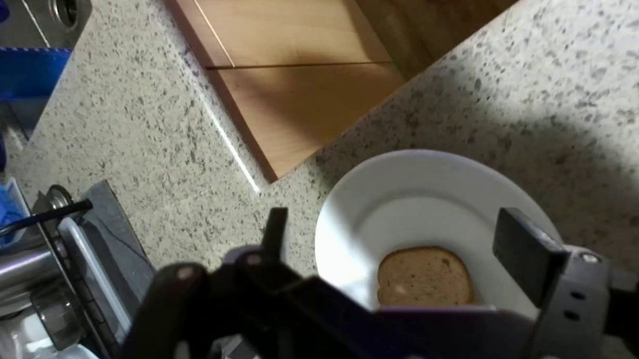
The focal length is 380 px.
Query: Which lies at the greater depth: point 66,319 or the bread near 425,277? Use a full sentence.
Result: Of point 66,319 and the bread near 425,277, the one with the larger depth is point 66,319.
Query: i need the depth for the plate near 425,173
Roughly is fine. Use a full sentence.
Result: From the viewpoint of this photo, the plate near 425,173 is 318 mm away.
Query: Identify whichever of point 483,72 and point 535,291 lies farther from the camera. Use a full sentence.
Result: Between point 483,72 and point 535,291, the greater distance from the camera belongs to point 483,72.
Query: At what distance from the camera does point 156,96 appear? Roughly is fine. Use a full sentence.
Result: Point 156,96 lies at roughly 486 mm from the camera.
